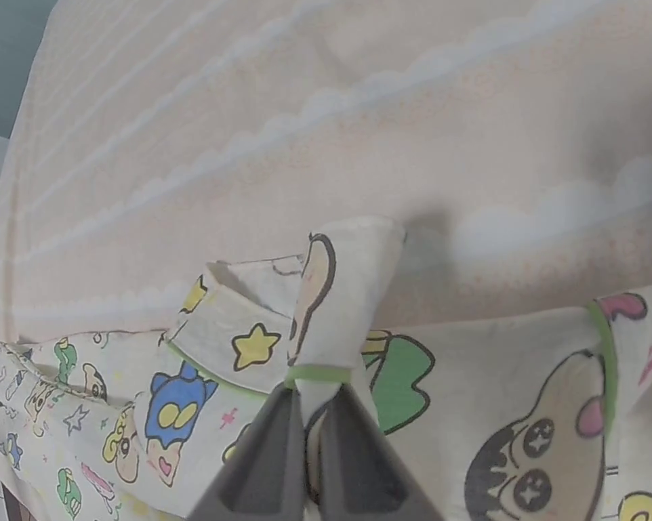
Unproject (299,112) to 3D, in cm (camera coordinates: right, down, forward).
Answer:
(-1.3, -7.6, 16.9)

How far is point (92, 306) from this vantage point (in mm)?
263

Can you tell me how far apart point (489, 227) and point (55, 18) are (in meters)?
1.29

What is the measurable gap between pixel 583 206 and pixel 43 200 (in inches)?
21.84

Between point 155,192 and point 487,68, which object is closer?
point 487,68

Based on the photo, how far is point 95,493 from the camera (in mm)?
216

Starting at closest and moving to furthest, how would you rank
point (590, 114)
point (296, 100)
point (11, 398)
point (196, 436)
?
point (590, 114) < point (196, 436) < point (296, 100) < point (11, 398)

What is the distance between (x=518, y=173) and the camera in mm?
115

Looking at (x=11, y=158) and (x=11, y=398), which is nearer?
(x=11, y=398)

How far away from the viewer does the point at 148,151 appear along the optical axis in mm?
245

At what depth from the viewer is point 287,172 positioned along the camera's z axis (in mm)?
169

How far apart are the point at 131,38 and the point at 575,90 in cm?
42.7

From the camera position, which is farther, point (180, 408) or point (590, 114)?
point (180, 408)

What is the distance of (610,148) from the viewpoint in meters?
0.10

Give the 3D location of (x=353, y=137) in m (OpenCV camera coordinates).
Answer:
(0.013, -0.055, 0.151)

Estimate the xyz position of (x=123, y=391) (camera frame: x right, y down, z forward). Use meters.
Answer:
(-0.131, 0.092, 0.208)

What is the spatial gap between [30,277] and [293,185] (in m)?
0.43

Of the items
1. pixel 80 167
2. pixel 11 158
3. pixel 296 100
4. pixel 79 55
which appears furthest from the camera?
pixel 11 158

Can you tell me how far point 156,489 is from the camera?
5.70 inches

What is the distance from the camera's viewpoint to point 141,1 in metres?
0.33

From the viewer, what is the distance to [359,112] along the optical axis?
0.495ft

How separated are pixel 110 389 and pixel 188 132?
0.620 ft

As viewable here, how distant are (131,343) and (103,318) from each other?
0.06 metres
